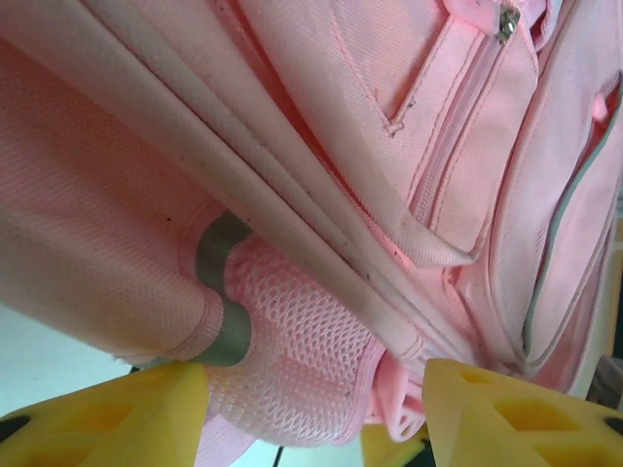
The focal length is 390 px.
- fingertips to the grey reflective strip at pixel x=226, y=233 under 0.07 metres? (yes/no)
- yes
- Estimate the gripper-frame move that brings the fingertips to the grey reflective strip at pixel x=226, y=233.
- 0.021 metres left; 0.032 metres up; 0.014 metres forward
